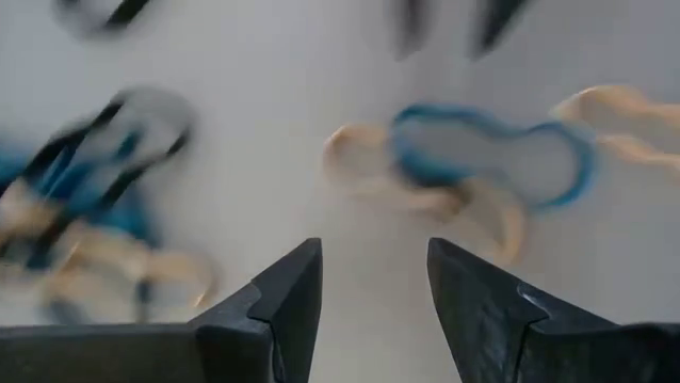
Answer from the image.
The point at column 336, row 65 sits 0.27 m from the camera.
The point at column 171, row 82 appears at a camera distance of 0.27 m.
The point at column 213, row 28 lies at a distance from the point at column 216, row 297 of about 0.21 m.
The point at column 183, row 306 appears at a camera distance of 0.25 m.
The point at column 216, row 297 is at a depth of 0.25 m.
